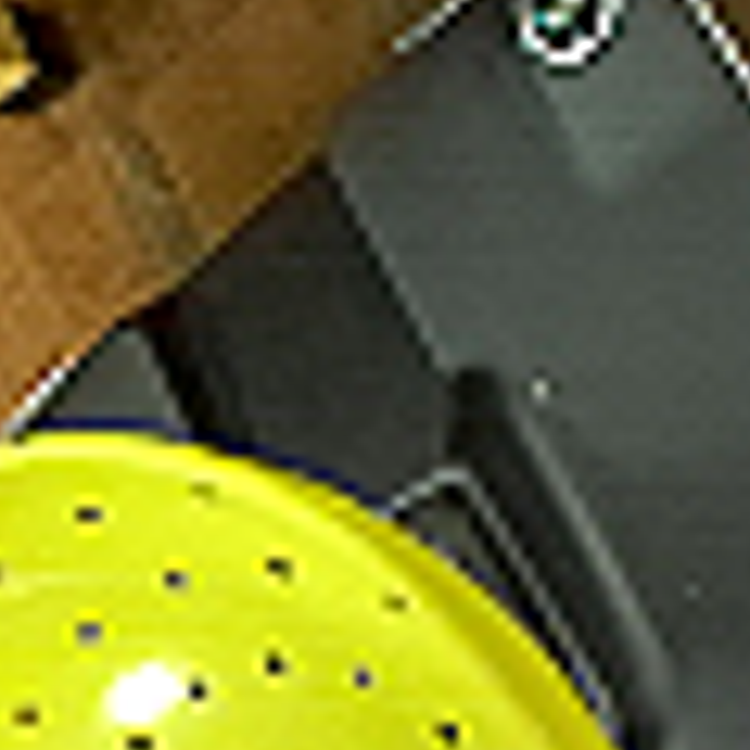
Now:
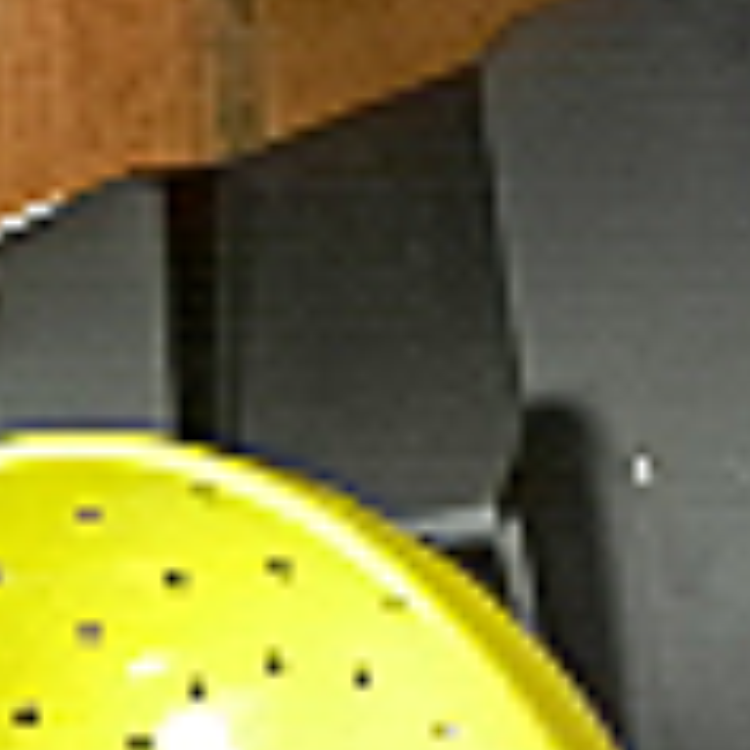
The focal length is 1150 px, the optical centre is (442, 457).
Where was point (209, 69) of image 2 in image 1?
[152, 236]
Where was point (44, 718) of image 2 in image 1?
moved
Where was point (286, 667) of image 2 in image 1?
moved
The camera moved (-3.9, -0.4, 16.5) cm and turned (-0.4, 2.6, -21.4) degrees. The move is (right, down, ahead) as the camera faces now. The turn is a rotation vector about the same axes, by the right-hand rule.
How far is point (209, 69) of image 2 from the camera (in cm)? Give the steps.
Match in image 1: (152, 236)
Lens distortion: small
Corrected for the turn = (152, 236) rotated by (0.4, -2.6, 21.4) degrees = (200, 124)
Parallax in y = 124 − 69 = 55 px
Pixels from centre = 124 − 457 = -333 px
Depth = (focal length × move down − pixels from centre × move ahead) / parallax = (1150 × (-0.4) − (-333) × 16.5) / 55 = (-460 − (-5494.5)) / 55 = 5034.5 / 55 = 91.5 cm
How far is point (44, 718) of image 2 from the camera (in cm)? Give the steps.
Match in image 1: it moved, so can't triangulate
Estimated depth ≈ 16.0 cm
